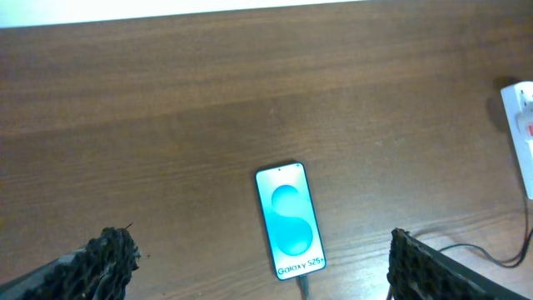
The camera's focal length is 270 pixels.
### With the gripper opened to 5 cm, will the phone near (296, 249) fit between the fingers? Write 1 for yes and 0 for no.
0

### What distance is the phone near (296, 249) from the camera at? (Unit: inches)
15.2 in

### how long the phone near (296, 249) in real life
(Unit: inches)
6.1 in

